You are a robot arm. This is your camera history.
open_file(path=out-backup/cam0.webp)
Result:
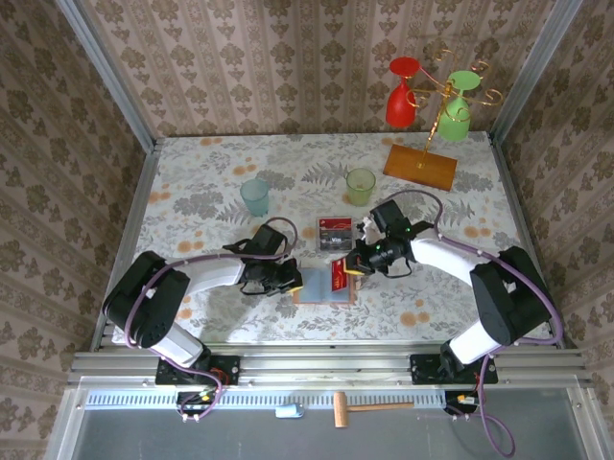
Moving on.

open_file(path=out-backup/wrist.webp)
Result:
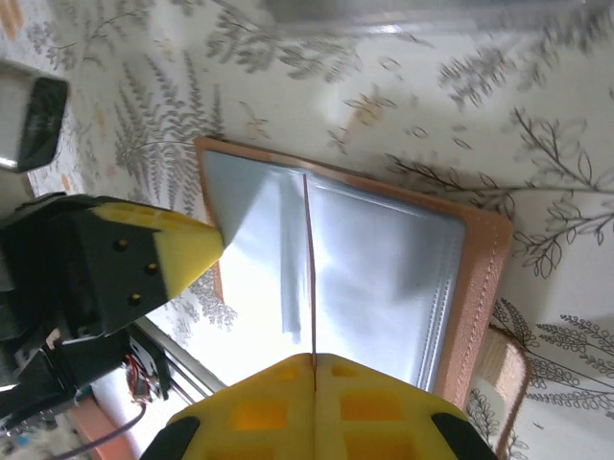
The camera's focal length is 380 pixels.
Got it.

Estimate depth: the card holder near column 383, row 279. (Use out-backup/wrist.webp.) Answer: ~5.6 inches
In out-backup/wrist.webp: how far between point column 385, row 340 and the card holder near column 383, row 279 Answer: ~1.0 inches
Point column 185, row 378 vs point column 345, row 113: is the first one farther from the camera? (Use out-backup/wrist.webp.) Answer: yes
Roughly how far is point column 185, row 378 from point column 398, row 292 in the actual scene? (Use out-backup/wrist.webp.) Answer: ~11.5 inches
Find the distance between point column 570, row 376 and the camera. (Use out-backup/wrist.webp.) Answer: ~4.4 inches
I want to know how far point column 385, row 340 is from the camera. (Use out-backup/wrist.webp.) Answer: ~5.9 inches
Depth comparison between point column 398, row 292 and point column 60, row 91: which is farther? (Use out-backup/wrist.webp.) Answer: point column 60, row 91
